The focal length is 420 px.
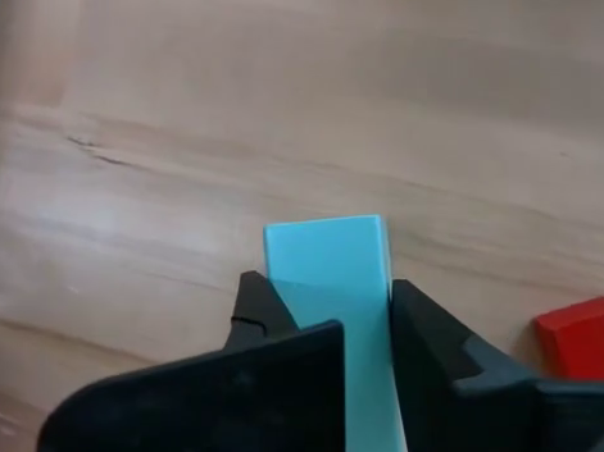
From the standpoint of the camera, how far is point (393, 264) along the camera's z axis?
0.127 meters

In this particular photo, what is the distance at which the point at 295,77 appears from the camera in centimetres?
13.4

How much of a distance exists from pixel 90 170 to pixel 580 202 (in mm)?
159

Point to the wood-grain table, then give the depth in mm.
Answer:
[448, 113], 122 mm

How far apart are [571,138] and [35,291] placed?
0.185 metres

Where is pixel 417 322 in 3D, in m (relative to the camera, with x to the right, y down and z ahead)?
(0.023, 0.019, 0.079)

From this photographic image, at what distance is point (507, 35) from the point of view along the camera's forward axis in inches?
4.63

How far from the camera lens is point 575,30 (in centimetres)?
11.3

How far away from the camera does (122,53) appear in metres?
0.148

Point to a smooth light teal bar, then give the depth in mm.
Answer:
(330, 270), 102 mm

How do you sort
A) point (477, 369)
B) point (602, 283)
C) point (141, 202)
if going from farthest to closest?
point (141, 202), point (602, 283), point (477, 369)

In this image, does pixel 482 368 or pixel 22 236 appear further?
pixel 22 236

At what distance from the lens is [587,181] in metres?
0.112

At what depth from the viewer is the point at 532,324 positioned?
4.60 inches

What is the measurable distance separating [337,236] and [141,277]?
0.260 ft

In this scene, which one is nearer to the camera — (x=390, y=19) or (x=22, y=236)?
(x=390, y=19)

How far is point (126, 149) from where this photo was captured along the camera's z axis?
0.148 meters

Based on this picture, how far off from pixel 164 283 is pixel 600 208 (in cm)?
13.9

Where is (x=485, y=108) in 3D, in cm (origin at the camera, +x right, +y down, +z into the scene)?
(5.5, -3.5, 11.9)
